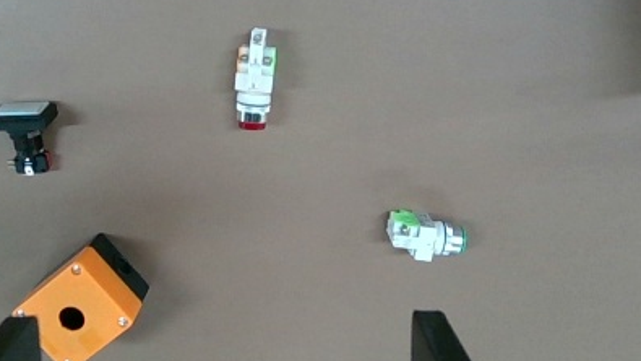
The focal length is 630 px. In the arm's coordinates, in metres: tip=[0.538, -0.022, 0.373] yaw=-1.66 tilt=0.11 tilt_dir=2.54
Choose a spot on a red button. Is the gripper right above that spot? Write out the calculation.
Red button: at (255, 82)
Spot straight below the gripper: (281, 81)
Gap right in the picture ~ -0.020 m
Gap up in the picture ~ 0.006 m
Picture right, in the arm's axes = (cos(yaw), sin(yaw)) = (cos(-1.66), sin(-1.66)) = (-0.089, -0.996)
Picture up, in the arm's axes = (-sin(yaw), cos(yaw)) = (0.996, -0.089)
Move = gap right * picture right + gap up * picture up = -0.020 * (-0.089, -0.996) + 0.006 * (0.996, -0.089) = (0.008, 0.019) m
Goal = tip + move = (0.538, -0.022) + (0.008, 0.019) = (0.546, -0.003) m
Distance to move = sqrt(0.008**2 + 0.019**2) = 0.021 m
Lined up (within 0.02 m)? 0.021 >= 0.02, so no
